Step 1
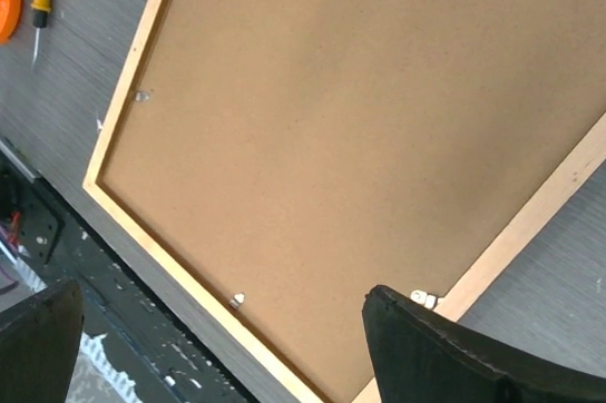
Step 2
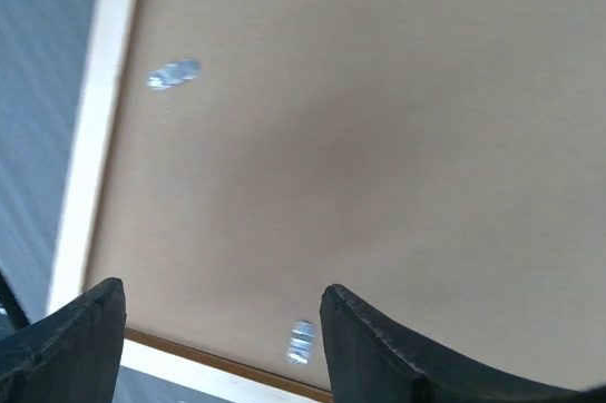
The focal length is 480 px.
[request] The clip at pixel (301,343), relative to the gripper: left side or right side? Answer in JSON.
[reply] {"value": "right"}
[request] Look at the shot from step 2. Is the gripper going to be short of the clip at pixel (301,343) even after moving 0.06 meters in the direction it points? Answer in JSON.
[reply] {"value": false}
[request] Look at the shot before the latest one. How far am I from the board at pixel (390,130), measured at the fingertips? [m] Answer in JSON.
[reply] {"value_m": 0.219}
